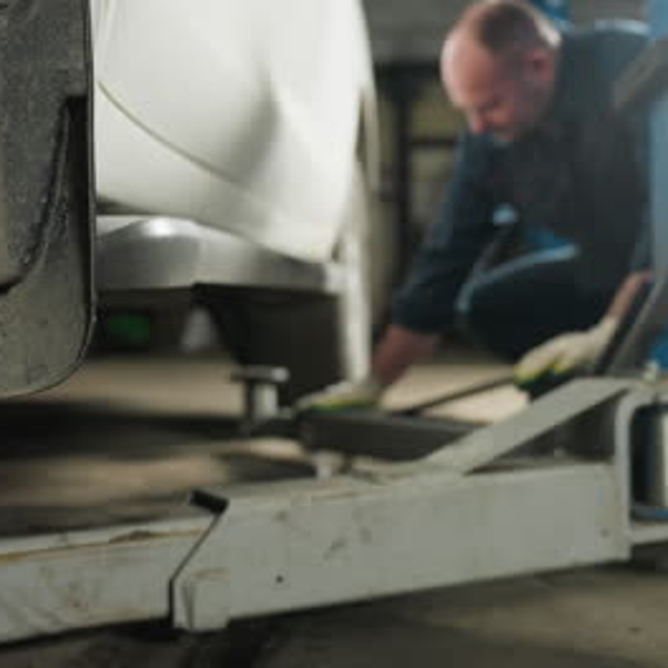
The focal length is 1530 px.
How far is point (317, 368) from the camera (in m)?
2.94
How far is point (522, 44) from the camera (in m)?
2.88
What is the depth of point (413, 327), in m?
3.07
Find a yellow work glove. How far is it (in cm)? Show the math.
Location: (565, 352)
Edge pixels: (514, 378), (616, 330)
Size in the image = √((616 - 514)² + (378 - 330)²) = 113 px
Physical size ≈ 17.2 cm
Depth = focal length × physical size / size in the image = 1530 × 17.2 / 113 = 232.9 cm
